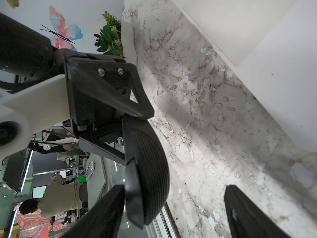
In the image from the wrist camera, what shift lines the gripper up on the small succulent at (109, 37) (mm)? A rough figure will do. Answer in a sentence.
Before approaching the small succulent at (109, 37), the arm must first move 161 mm to the left and 109 mm up.
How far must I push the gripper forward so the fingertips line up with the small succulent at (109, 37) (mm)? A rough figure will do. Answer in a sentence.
Along the tool axis, the small succulent at (109, 37) sits beyond the tool tip by 330 mm.
